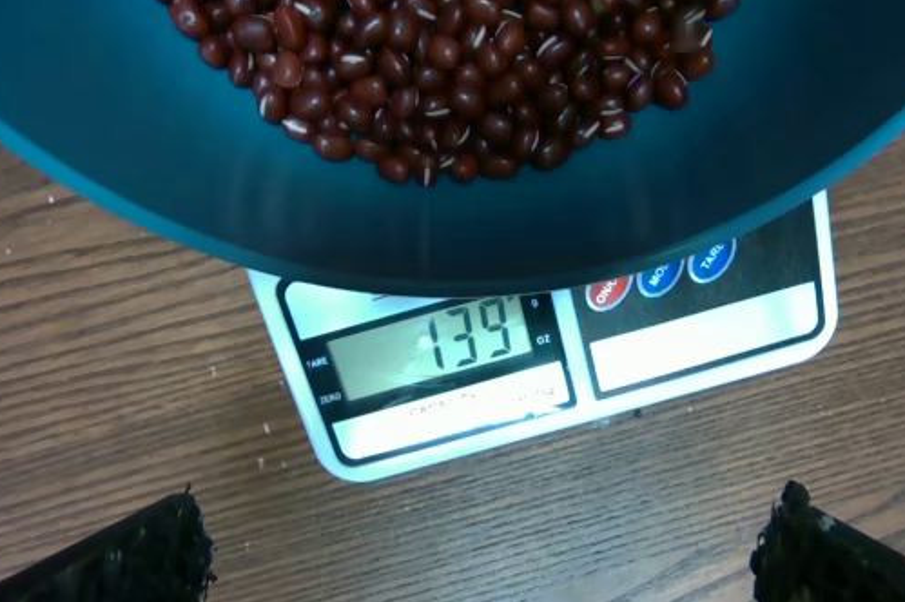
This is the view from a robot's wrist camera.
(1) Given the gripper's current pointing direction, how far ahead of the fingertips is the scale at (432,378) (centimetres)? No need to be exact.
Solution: 7
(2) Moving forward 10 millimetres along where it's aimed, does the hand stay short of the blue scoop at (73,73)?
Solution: Yes
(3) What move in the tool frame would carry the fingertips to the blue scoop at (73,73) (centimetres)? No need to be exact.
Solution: left: 6, then up: 7, then forward: 2
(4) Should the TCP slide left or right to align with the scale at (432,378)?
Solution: left
